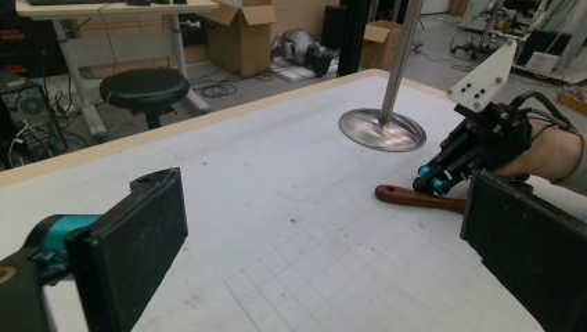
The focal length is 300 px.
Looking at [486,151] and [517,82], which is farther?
[517,82]

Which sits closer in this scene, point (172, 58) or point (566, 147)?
point (566, 147)

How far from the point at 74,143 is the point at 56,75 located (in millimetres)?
893

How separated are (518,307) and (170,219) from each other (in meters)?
0.321

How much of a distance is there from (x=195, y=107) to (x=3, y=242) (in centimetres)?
166.3

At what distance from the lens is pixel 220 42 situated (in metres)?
2.443

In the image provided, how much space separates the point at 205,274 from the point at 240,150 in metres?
0.211

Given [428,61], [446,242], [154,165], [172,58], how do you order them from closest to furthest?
[446,242], [154,165], [172,58], [428,61]

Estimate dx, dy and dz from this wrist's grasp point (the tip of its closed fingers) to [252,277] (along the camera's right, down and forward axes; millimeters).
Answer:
(-47, 95, 163)

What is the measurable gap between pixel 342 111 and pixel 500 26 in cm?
406.1

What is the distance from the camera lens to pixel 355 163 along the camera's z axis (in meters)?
0.434

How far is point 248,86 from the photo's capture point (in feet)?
7.545

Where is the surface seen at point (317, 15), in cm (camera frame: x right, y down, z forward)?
(25.5, -160.4, 319.5)

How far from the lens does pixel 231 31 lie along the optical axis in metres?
2.292

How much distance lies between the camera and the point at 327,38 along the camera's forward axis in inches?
122.89

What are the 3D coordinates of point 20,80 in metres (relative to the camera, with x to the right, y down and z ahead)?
(-1.237, -0.385, 1.348)

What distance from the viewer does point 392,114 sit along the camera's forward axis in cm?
56.3

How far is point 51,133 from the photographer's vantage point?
142.4cm

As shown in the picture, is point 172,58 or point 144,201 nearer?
point 144,201

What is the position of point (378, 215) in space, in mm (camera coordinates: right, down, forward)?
(99, 57, 351)

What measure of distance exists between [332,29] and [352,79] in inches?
103.14

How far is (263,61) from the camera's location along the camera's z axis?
248.7 cm

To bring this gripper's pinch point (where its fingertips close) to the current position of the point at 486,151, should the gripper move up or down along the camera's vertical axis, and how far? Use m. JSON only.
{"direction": "up", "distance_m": 0.024}

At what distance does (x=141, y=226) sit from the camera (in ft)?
0.213

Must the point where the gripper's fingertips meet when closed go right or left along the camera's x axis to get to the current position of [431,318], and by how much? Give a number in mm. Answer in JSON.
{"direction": "right", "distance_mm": 107}

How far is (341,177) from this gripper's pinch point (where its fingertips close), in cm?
29.6

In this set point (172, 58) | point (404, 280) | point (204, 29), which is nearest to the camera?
point (404, 280)
